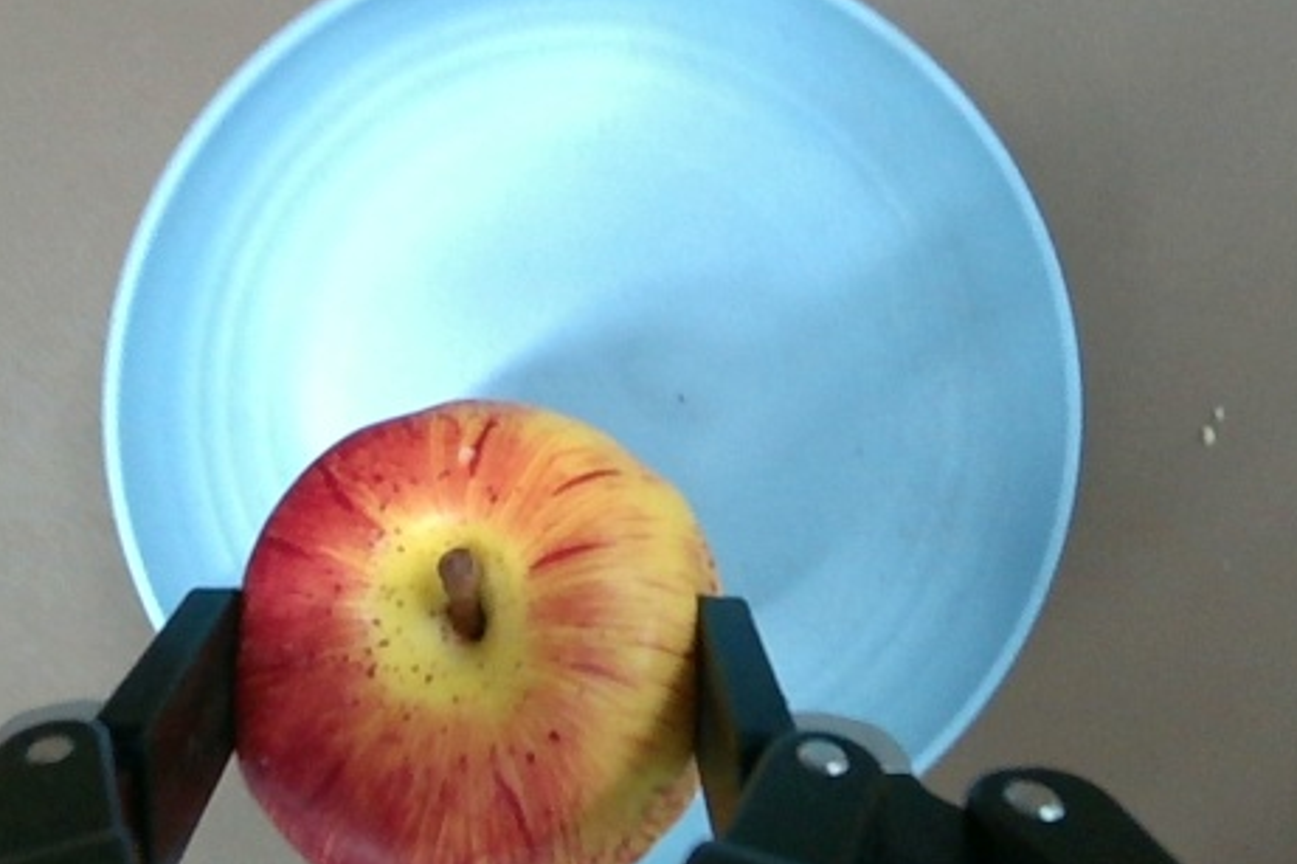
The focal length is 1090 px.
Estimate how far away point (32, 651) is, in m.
0.249
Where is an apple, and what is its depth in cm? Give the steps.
Location: (474, 583)
Endpoints: (242, 636), (693, 686)
Apparent size = √((693 − 242)² + (686 − 636)²) = 454 px
Real size ≈ 6.0 cm
Distance from the camera = focal length × real size ÷ apparent size = 1090 × 6.0 ÷ 454 = 14.4 cm
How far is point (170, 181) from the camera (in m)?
0.220
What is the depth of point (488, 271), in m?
0.243
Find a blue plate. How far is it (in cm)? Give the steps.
Location: (623, 175)
Endpoints: (142, 222), (1079, 402)
Apparent size = √((1079 − 142)² + (402 − 222)²) = 954 px
Real size ≈ 19.3 cm
Distance from the camera = focal length × real size ÷ apparent size = 1090 × 19.3 ÷ 954 = 22.1 cm
